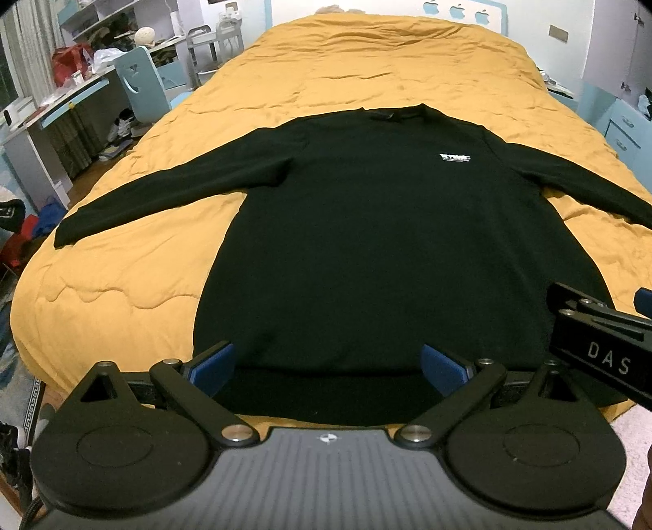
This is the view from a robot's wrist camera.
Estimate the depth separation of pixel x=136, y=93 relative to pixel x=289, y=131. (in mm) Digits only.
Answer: 419
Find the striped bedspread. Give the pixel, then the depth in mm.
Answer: can't see any striped bedspread
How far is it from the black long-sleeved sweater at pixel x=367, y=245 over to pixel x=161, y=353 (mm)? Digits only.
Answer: 322
